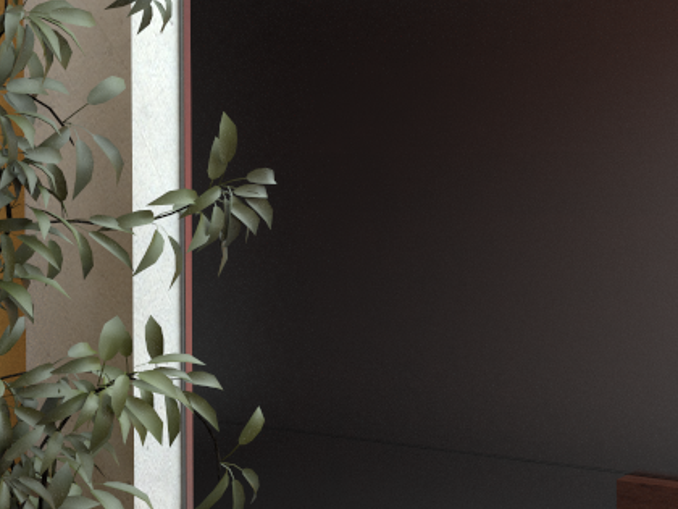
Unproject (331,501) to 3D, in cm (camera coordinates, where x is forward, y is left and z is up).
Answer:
(608, 3, -104)

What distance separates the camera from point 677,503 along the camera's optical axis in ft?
16.7

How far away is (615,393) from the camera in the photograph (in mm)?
5312

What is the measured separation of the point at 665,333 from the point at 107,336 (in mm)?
3446

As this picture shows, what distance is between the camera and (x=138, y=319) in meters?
2.35

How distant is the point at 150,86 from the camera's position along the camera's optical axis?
236 centimetres

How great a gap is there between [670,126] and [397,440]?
171 centimetres

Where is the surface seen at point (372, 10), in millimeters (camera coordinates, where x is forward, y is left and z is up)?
(5823, -136, 999)

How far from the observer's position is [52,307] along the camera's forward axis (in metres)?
2.45

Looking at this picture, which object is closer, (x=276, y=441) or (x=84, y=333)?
(x=84, y=333)

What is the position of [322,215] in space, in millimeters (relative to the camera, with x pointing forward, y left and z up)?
(6020, 71, 164)

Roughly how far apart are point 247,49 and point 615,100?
174 cm

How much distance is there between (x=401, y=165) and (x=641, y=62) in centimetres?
110

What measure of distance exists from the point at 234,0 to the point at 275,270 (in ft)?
3.91

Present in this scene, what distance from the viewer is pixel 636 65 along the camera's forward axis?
17.0ft

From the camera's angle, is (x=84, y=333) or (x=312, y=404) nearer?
(x=84, y=333)

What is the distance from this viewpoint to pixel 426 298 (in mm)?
5753

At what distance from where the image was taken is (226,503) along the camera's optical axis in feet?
21.0

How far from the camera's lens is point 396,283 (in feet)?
19.1

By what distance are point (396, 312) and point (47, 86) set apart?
383 cm
